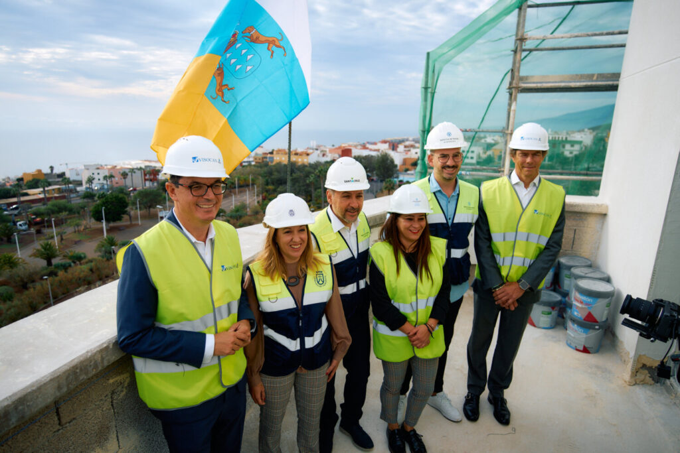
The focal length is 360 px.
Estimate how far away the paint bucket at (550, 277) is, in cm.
466.6
